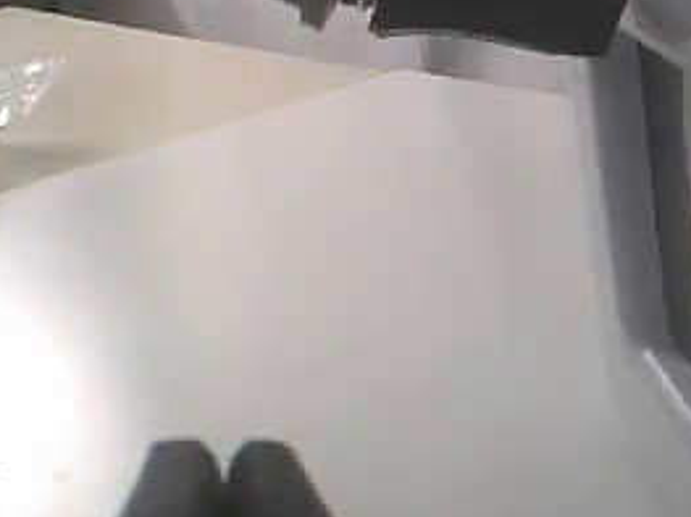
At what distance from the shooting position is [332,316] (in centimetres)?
74.0

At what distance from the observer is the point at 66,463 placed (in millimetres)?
607

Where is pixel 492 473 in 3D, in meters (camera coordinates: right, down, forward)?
(0.061, 0.091, 0.566)

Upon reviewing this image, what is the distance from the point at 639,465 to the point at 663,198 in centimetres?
11.9

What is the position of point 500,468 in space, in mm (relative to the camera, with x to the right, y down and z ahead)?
(65, 89, 570)

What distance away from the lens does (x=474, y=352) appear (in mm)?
674

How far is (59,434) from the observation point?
2.085ft

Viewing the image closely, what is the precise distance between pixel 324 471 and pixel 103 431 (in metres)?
0.12

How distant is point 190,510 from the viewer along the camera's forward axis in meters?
0.10

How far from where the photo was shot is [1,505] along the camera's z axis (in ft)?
1.89

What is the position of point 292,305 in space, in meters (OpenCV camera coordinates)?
(-0.031, 0.028, 0.759)

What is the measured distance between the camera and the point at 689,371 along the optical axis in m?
0.52

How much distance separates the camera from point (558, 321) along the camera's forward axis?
70.1cm

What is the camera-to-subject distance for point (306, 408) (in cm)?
63.8
